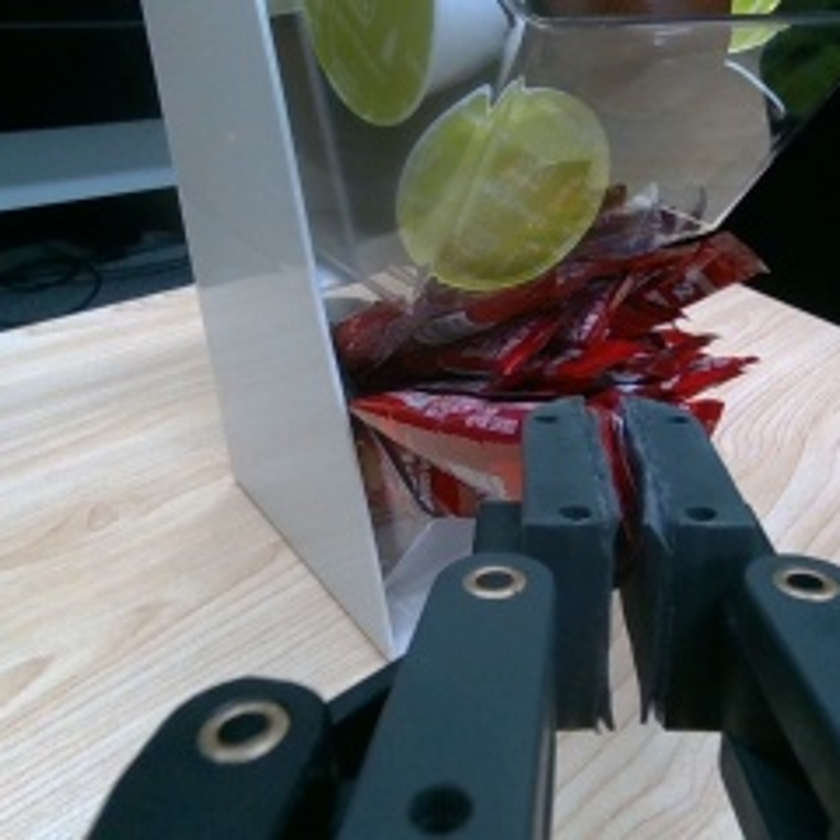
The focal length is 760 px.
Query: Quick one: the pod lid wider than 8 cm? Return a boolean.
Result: false
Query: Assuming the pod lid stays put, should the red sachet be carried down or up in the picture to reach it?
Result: up
